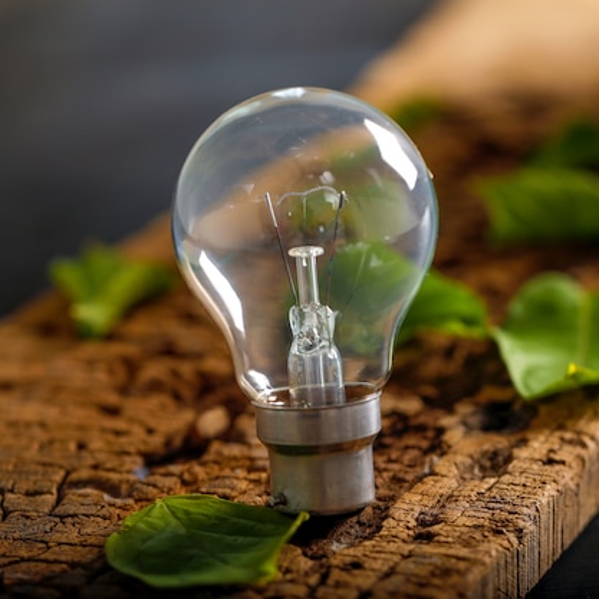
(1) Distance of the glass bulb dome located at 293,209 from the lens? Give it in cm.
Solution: 42
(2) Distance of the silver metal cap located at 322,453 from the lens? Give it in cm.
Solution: 41
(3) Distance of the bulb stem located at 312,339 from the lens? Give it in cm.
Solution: 42
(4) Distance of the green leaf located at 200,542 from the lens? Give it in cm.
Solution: 39
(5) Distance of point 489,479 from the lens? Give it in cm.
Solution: 43
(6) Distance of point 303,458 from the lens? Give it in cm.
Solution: 41
